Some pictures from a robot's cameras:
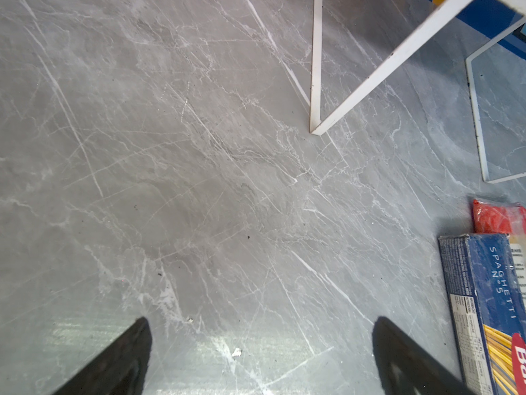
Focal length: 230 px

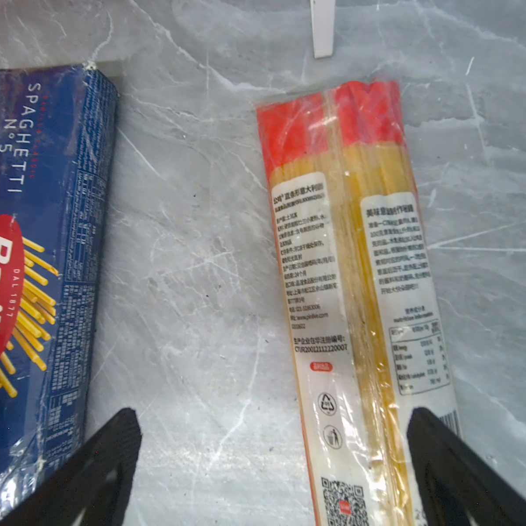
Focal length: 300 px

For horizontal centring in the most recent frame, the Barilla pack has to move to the right.
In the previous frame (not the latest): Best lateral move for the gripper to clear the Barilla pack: left.
